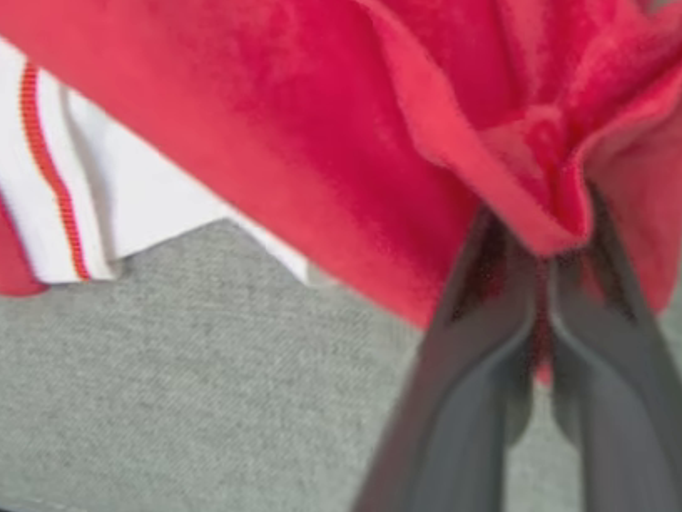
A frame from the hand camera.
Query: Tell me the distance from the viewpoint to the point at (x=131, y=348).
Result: ~0.18 meters
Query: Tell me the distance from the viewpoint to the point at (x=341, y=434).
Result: ~0.16 meters
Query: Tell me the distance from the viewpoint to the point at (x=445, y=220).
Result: ~0.12 meters
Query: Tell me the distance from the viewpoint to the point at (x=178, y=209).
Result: ~0.16 meters
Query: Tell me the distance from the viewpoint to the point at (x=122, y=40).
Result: ~0.12 meters
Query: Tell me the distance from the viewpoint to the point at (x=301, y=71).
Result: ~0.12 meters
